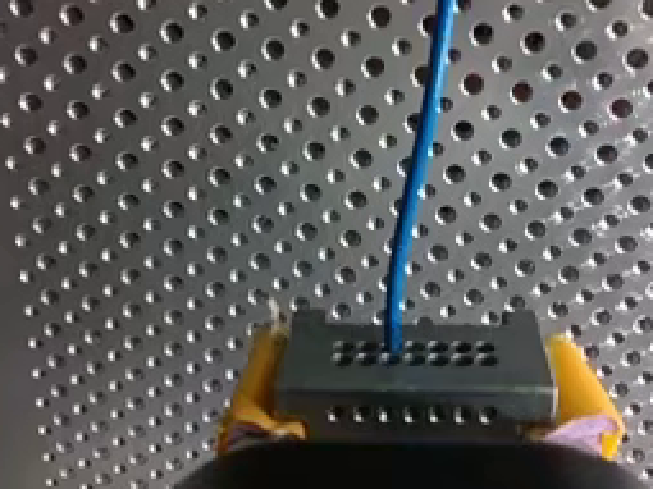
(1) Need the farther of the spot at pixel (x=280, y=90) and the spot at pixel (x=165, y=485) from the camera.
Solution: spot at pixel (x=165, y=485)
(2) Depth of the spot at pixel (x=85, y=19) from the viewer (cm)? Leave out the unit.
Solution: 31.7
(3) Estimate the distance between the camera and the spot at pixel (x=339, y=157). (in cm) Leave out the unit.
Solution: 32.9
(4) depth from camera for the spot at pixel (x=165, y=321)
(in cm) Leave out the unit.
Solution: 38.8
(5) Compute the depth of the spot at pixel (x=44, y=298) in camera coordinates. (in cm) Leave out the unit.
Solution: 39.4
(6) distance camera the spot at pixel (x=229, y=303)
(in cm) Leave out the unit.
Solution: 37.7
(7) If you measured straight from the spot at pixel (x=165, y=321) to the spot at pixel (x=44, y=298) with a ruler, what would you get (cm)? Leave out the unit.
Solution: 6.0
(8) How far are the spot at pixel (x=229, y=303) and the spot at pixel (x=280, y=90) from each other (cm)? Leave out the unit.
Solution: 11.2
